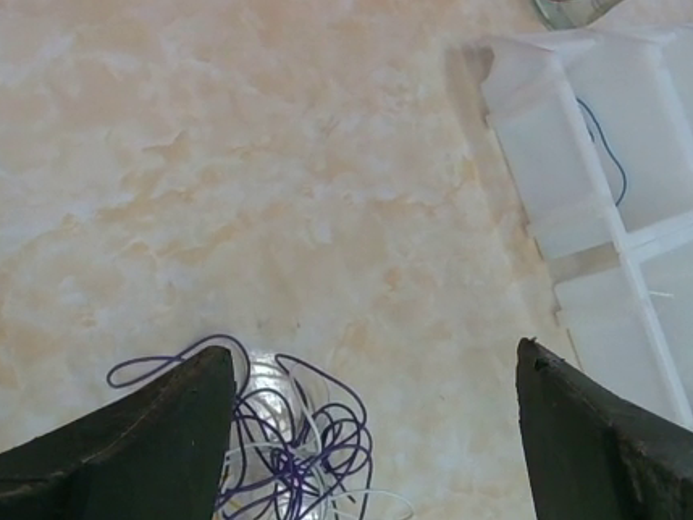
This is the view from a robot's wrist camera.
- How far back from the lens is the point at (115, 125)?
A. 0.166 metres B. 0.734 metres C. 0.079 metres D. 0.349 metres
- D. 0.349 metres
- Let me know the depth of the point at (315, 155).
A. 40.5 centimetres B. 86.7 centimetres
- A. 40.5 centimetres
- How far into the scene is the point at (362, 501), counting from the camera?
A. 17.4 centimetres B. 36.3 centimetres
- B. 36.3 centimetres
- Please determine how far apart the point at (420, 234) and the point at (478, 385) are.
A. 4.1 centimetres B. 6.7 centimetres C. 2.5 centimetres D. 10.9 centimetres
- D. 10.9 centimetres
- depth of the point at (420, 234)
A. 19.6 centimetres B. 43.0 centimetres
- B. 43.0 centimetres
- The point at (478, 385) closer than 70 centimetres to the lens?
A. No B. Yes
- B. Yes
